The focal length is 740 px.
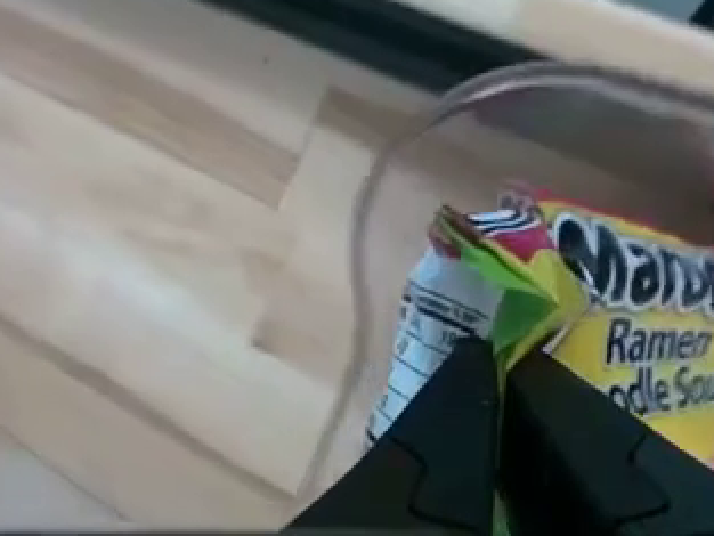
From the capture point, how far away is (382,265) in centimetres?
22.9

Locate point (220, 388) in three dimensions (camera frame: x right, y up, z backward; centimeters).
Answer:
(-4.5, -4.0, -25.4)

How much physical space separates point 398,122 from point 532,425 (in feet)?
0.520

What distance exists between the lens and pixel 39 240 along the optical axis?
287mm

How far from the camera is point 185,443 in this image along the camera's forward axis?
0.851 feet

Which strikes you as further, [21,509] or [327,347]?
[21,509]

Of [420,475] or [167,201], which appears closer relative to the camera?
[420,475]

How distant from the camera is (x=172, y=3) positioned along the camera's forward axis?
0.263 metres

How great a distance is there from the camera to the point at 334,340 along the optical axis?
0.775ft

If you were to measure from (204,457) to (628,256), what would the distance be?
0.179 metres

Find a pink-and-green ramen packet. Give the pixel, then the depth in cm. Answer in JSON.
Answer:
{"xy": [660, 325], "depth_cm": 12.5}

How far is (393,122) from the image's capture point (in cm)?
22.8

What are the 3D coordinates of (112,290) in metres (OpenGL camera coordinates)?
(-0.085, -0.008, -0.273)

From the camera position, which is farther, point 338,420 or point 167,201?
point 167,201

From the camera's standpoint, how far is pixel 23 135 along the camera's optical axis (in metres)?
0.291

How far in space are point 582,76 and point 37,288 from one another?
209 millimetres

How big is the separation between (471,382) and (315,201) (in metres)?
0.155

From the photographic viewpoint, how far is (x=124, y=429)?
0.887 feet
